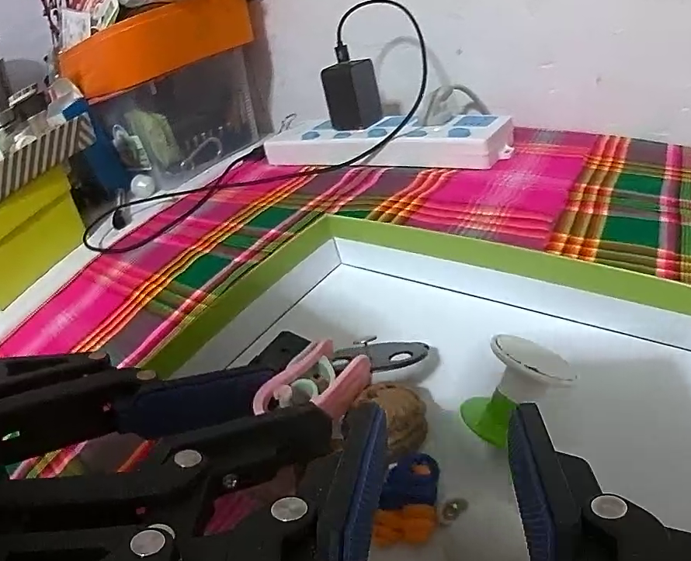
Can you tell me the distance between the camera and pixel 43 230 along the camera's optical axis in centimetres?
45.3

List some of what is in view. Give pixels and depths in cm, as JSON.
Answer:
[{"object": "orange-lidded bin", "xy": [160, 39], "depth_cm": 45.2}, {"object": "black charger", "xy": [387, 136], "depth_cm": 40.6}, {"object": "brown nut", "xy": [404, 416], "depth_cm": 16.1}]

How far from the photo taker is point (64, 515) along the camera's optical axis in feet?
0.27

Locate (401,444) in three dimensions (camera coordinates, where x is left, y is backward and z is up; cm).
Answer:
(-1.8, -15.8, -5.7)

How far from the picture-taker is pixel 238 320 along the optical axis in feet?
0.80

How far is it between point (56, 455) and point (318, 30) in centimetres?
52.0

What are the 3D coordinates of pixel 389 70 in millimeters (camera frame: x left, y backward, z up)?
(-42, -508, 240)

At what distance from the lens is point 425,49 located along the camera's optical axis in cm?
46.6

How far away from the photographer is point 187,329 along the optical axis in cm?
22.0

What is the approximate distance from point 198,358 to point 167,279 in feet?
0.47

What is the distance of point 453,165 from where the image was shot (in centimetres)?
38.5

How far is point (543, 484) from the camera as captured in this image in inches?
3.10

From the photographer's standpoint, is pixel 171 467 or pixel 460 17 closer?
pixel 171 467

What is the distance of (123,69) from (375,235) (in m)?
0.40

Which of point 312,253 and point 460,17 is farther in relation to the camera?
point 460,17

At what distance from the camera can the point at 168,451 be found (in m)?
0.11

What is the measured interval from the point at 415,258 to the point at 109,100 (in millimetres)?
485

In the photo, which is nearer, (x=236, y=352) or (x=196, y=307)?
(x=236, y=352)
